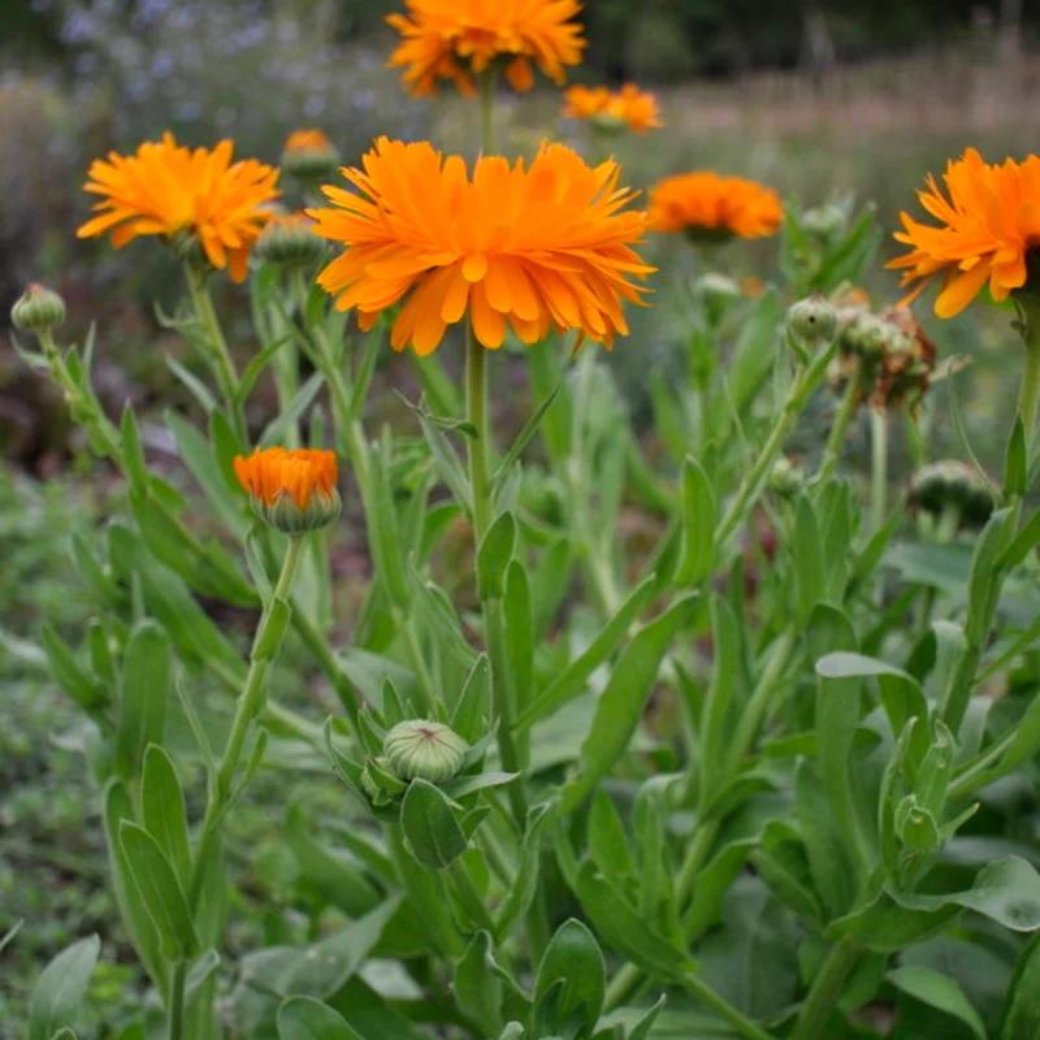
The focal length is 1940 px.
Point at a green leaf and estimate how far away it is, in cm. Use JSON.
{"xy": [623, 702], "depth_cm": 41.7}
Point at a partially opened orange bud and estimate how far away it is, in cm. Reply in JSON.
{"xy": [291, 488], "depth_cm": 34.9}
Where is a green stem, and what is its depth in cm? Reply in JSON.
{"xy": [481, 532], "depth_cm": 37.3}
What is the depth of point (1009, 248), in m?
0.339
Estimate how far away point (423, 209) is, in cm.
33.4
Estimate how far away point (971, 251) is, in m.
0.342
